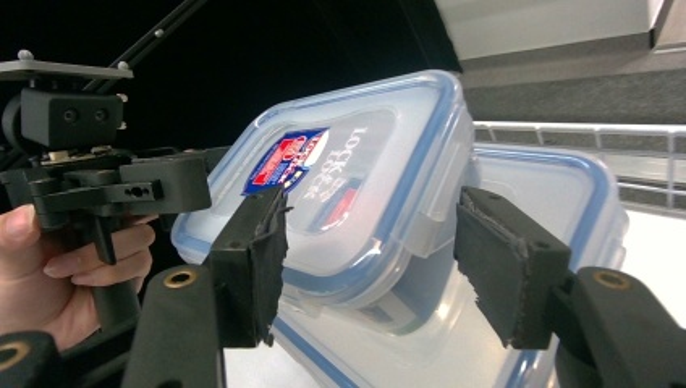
What's the spatial distance between the larger container at 549,186 and pixel 525,96? They're about 1539 mm apart.
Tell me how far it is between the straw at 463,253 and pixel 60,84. I don't see the straw anywhere in the frame.
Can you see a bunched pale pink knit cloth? no
I'd like the distance from the camera to pixel 204,59. 1070 mm.
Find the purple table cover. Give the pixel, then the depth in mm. The camera can't see the purple table cover from here.
